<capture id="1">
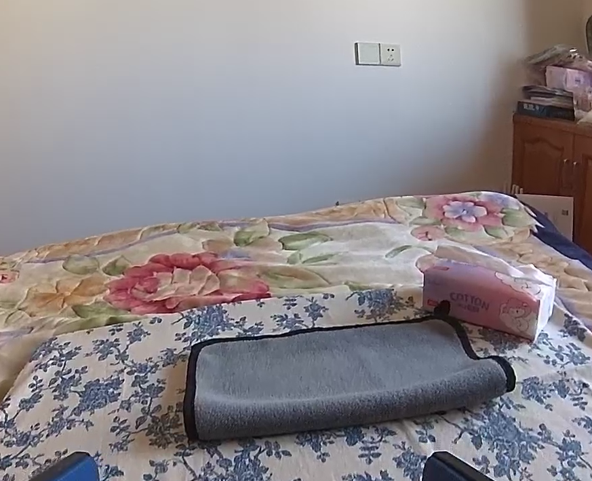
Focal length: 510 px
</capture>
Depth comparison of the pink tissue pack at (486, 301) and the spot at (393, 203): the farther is the spot at (393, 203).
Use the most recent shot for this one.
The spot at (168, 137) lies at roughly 1.70 m from the camera.
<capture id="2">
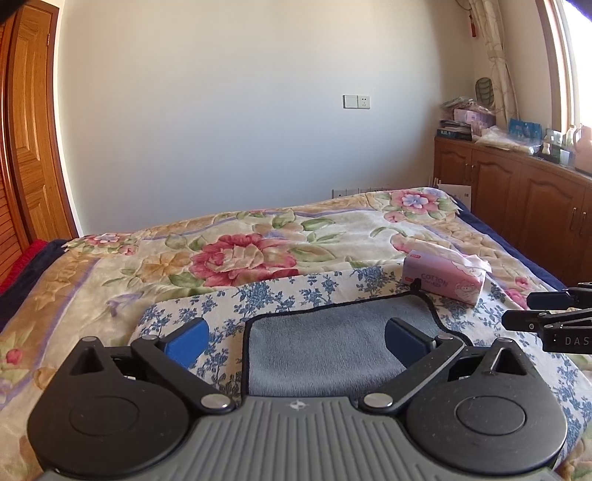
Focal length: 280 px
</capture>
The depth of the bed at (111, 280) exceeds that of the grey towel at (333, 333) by 0.19 m.
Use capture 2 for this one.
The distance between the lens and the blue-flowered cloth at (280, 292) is 0.50 m.
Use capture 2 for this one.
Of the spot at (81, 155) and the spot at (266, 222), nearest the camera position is the spot at (266, 222).
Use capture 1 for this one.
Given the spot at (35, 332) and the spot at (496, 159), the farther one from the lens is the spot at (496, 159).
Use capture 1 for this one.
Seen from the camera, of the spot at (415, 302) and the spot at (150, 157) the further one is the spot at (150, 157).
